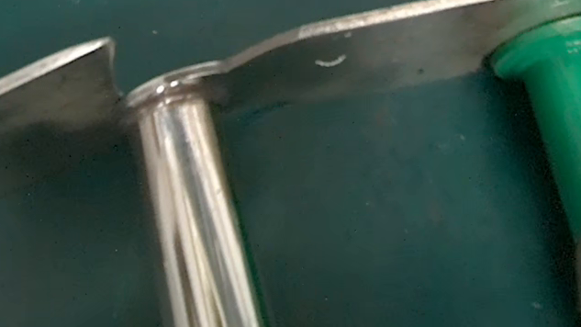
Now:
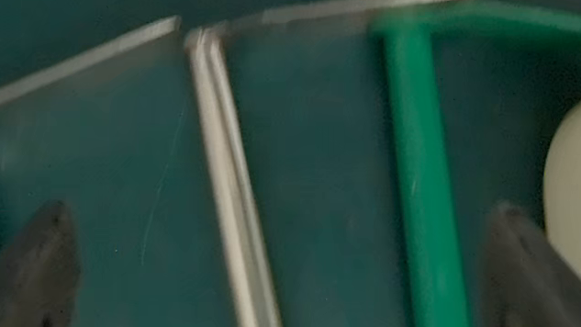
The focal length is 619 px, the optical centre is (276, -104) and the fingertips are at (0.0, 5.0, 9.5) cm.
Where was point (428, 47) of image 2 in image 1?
out of view
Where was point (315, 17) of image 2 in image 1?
[413, 22]
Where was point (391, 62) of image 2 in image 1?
[551, 118]
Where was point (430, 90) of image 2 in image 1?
out of view
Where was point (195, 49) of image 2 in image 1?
[152, 111]
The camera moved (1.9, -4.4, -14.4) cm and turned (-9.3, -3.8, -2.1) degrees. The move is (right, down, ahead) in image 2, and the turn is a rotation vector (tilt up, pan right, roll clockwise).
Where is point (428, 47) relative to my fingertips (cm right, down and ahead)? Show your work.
Match in image 1: out of view, so can't triangulate
Depth by eye ~ 28.9 cm
Right of the camera ~ 7.1 cm
Down from the camera ~ 6.6 cm
From the fingertips = (right, down, depth) - fingertips = (7.1, 6.6, 28.9) - (0.0, 5.0, 9.5) = (7.1, 1.6, 19.4) cm
Between the fingers? no
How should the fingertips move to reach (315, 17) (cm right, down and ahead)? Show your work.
Match in image 1: (413, 22)
Lens distortion: small
Without the rotation = (413, 22) rotated by (9.3, 3.8, 2.1) degrees = (451, -73)
Disparity in x = 451 - 315 = 136 px
Pixels from centre = 451 - 276 = 175 px
Depth = (focal length * move right - pixels from centre * move ahead) / disparity = (619 * 1.9 - 175 * (-14.4)) / 136 = (1176.1 - (-2520)) / 136 = 3696.1 / 136 = 27.2 cm
Right of the camera ~ 1.7 cm
Down from the camera ~ 5.0 cm
From the fingertips = (right, down, depth) - fingertips = (1.7, 5.0, 27.2) - (0.0, 5.0, 9.5) = (1.7, 0.0, 17.7) cm
Between the fingers? no
